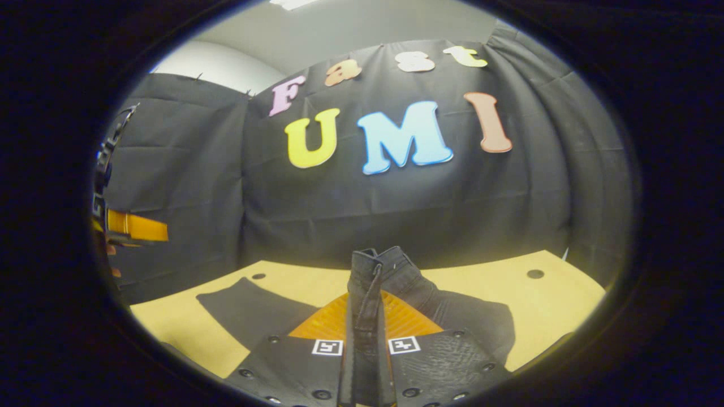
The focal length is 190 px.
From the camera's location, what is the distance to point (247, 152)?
95.1cm

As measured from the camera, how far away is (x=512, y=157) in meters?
0.51

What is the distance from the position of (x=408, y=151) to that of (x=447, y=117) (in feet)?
0.78

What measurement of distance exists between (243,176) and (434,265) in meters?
1.21

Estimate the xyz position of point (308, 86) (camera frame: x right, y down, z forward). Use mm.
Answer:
(-311, -789, 781)

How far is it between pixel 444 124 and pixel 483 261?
61.1 cm

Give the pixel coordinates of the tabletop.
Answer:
[534, 274]

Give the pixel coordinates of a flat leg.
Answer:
(254, 311)

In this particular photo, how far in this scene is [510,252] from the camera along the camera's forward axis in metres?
0.52

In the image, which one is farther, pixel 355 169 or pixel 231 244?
pixel 231 244

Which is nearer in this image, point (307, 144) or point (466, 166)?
point (466, 166)

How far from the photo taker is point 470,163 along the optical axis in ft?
1.83

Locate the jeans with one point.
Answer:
[370,271]

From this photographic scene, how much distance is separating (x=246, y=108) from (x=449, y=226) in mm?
1582

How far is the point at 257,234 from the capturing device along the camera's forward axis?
37.76 inches

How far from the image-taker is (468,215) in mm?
572

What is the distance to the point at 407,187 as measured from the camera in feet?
2.08

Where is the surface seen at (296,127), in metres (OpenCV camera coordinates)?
(-0.338, -0.465, 0.789)

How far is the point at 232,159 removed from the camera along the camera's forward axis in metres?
0.97

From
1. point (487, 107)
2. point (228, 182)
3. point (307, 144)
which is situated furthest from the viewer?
point (228, 182)
